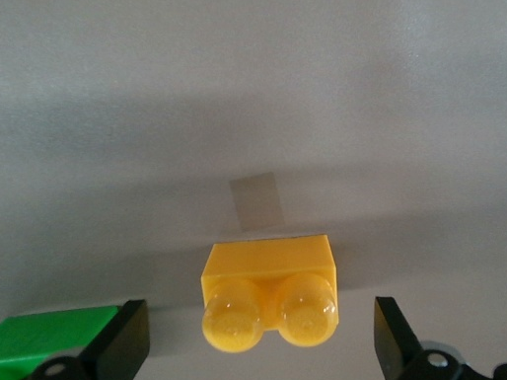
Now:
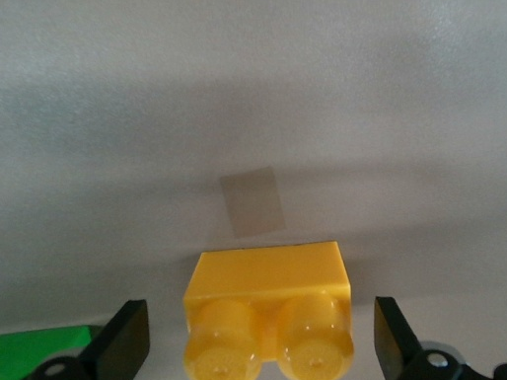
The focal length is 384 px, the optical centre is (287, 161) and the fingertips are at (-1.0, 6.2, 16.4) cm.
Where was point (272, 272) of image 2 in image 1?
[273, 258]
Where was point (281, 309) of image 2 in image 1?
[280, 286]
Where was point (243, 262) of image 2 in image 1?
[248, 250]
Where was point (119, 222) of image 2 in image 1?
[145, 218]
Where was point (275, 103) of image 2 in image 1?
[276, 119]
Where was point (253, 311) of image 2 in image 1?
[257, 286]
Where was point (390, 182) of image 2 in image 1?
[371, 184]
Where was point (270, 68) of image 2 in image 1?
[271, 91]
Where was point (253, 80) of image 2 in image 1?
[257, 101]
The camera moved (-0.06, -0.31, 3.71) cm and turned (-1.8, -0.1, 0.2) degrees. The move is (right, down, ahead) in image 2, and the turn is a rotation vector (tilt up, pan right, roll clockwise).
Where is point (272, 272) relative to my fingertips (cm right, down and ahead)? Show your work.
Match in image 1: (273, 258)
Lens distortion: small
With the camera's turn undone = (273, 258) rotated by (1.8, 0.1, -0.2) degrees = (274, 245)
Shift in y = 245 - 272 = -27 px
Pixels from centre = 245 - 161 = 84 px
Depth = (focal length * move down - pixels from centre * move ahead) / shift = (384 * (-0.31) - 84 * 3.71) / (-27) = (-119.04 - 311.64) / (-27) = -430.68 / (-27) = 16.0 cm
Right of the camera = (x - centre x) * depth / focal length = (272 - 287) * 16.0 / 384 = -0.6 cm
Down from the camera = (y - centre y) * depth / focal length = (272 - 161) * 16.0 / 384 = 4.6 cm
From the fingertips = (right, down, depth) - fingertips = (-0.6, 4.6, 16.0) - (-1.0, 6.2, 16.4) = (0.4, -1.6, -0.4) cm
Between the fingers? maybe
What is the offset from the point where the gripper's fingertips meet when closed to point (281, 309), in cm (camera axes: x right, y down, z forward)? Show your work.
Match in image 1: (280, 286)
Lens distortion: small
With the camera's turn undone = (280, 286) rotated by (1.8, 0.1, -0.2) degrees = (281, 273)
Shift in y = 273 - 309 = -36 px
Pixels from centre = 273 - 161 = 112 px
Depth = (focal length * move down - pixels from centre * move ahead) / shift = (384 * (-0.31) - 112 * 3.71) / (-36) = (-119.04 - 415.52) / (-36) = -534.56 / (-36) = 14.8 cm
Right of the camera = (x - centre x) * depth / focal length = (281 - 287) * 14.8 / 384 = -0.2 cm
Down from the camera = (y - centre y) * depth / focal length = (309 - 161) * 14.8 / 384 = 5.7 cm
From the fingertips = (right, down, depth) - fingertips = (-0.2, 5.7, 14.8) - (-1.0, 6.2, 16.4) = (0.8, -0.5, -1.6) cm
Between the fingers? yes
